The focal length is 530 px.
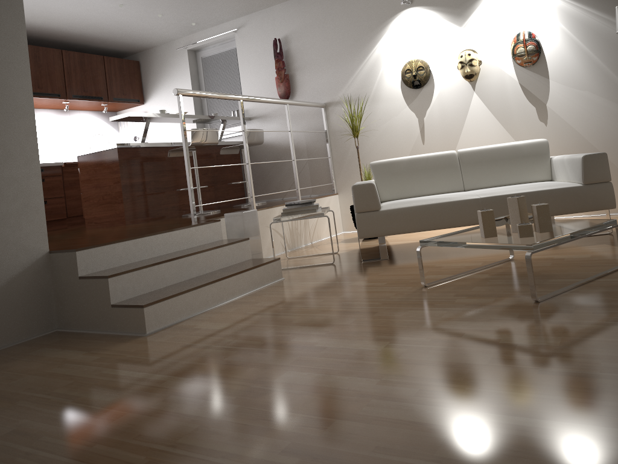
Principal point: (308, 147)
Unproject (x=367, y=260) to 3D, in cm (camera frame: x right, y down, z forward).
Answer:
(44, 84, 395)

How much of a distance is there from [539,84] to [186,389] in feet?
13.9

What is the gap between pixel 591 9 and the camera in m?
4.66

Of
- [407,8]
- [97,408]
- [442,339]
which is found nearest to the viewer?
[97,408]

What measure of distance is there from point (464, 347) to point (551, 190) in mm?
2135

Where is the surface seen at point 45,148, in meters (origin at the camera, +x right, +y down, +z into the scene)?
(-3.46, 0.01, 6.95)

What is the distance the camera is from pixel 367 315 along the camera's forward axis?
2.46 meters

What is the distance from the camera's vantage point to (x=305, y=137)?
6.25 metres

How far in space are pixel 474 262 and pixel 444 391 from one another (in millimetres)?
1922

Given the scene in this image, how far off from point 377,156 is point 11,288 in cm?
380

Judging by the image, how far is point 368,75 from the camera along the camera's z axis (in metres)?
5.81

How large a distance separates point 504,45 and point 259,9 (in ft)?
9.76

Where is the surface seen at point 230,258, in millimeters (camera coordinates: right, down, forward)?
(-534, 757, 3610)

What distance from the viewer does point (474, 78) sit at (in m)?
5.15

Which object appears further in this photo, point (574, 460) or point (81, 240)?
point (81, 240)

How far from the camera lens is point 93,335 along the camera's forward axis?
279 centimetres

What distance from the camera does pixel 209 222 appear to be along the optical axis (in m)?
3.84

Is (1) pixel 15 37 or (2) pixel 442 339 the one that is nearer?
(2) pixel 442 339

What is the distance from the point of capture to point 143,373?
6.78 feet

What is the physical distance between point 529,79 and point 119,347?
4151mm

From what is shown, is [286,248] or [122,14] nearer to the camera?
[286,248]

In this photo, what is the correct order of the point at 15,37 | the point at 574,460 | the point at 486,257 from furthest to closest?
the point at 486,257, the point at 15,37, the point at 574,460

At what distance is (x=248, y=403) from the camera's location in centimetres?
165
